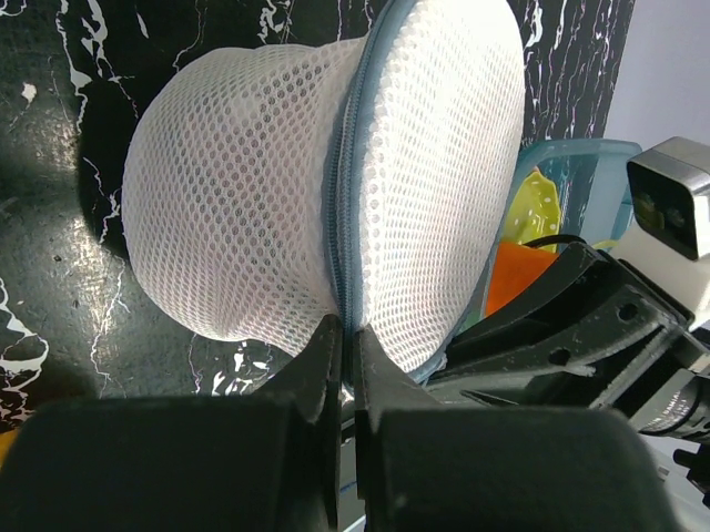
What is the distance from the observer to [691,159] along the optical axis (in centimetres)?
17.6

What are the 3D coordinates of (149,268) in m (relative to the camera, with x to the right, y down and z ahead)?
(-0.095, -0.001, 0.196)

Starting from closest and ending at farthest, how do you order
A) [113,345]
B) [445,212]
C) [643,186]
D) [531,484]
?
[531,484], [445,212], [643,186], [113,345]

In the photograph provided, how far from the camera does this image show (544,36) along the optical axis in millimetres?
450

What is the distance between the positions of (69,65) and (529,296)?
241mm

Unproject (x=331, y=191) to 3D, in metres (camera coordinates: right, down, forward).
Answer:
(-0.008, -0.024, 0.130)

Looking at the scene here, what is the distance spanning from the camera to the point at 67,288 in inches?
8.51

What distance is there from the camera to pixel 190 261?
0.179 metres

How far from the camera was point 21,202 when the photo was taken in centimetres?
19.4

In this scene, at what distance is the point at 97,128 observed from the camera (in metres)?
0.205

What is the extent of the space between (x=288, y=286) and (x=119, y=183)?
126mm

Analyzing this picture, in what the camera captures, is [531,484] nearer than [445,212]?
Yes

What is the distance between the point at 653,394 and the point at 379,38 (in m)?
0.181

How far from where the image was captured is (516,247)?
442 mm

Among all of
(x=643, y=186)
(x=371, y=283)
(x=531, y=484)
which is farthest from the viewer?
(x=643, y=186)

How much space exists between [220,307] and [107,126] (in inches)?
4.31

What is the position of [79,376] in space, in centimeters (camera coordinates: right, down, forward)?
(-15.1, 5.8, 23.3)

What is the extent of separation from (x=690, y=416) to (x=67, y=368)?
0.317m

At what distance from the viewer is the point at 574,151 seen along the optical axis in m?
0.380

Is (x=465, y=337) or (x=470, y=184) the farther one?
(x=465, y=337)

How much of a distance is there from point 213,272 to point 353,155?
8.3 centimetres

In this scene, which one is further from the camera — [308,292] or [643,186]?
[643,186]

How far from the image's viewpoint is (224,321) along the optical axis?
0.610 ft
